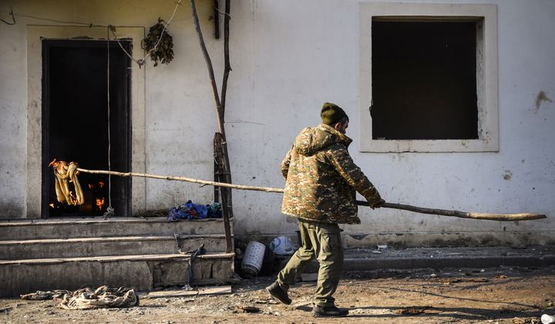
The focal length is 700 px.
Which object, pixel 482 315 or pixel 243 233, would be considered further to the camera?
pixel 243 233

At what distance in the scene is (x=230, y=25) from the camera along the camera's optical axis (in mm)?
9594

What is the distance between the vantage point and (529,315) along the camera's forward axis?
255 inches

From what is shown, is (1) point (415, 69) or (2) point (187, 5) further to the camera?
(1) point (415, 69)

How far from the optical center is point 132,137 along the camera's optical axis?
9.48 metres

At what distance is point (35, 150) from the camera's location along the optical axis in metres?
9.31

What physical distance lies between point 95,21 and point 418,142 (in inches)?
186

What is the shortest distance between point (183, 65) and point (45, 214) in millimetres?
2717

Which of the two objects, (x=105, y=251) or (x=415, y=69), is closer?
(x=105, y=251)

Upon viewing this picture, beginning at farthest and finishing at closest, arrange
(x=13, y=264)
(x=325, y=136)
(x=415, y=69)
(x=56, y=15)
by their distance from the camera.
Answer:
(x=415, y=69), (x=56, y=15), (x=13, y=264), (x=325, y=136)

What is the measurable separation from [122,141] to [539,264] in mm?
5810

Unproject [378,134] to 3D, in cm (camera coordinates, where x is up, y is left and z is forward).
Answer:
(54, -200, 1379)

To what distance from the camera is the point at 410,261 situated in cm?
898

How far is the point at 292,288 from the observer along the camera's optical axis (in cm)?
802

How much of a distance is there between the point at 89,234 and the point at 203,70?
2.67 meters

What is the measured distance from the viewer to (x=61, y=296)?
761 centimetres

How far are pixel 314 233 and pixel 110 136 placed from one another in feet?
14.6

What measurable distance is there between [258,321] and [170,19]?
4659mm

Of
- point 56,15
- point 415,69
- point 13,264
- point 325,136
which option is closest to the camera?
point 325,136

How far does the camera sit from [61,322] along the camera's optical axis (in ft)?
21.7

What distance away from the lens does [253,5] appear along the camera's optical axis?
9.64 meters

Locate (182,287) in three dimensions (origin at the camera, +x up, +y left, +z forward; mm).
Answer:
(-1438, 1093, 8031)

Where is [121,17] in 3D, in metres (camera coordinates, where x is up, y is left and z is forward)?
(1.96, 2.11, 9.47)
